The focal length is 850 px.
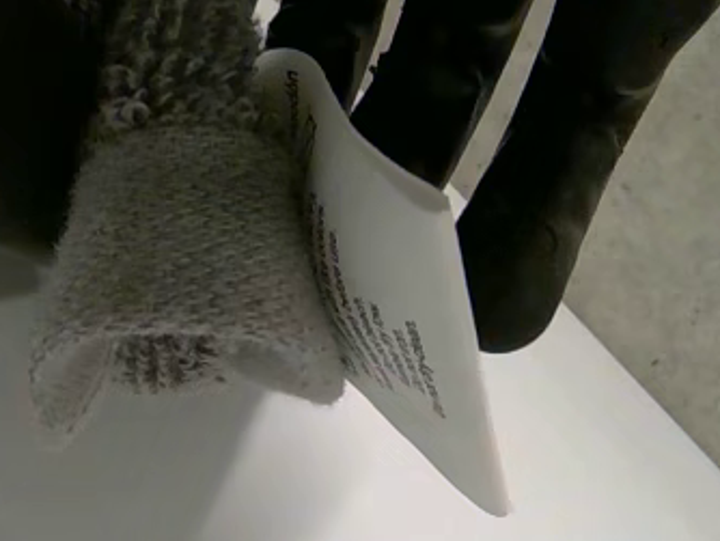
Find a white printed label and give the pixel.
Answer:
(397, 311)

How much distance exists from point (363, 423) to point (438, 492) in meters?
0.036

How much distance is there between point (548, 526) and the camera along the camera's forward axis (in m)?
0.334

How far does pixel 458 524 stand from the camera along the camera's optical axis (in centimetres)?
28.2

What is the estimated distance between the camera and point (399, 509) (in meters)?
0.263

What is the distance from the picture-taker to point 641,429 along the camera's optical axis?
1.779 feet

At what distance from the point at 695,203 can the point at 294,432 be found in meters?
0.447

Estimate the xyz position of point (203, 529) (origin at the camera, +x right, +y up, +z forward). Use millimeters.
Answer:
(-37, -61, 193)

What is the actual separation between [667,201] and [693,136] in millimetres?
44

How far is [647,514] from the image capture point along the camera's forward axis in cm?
43.2

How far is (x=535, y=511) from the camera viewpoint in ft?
1.097

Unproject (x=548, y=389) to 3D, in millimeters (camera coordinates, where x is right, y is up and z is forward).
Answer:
(100, -65, 473)

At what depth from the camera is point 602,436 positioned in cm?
47.3

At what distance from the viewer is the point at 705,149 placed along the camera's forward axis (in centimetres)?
61.2

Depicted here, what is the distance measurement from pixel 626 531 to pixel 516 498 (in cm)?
8.9
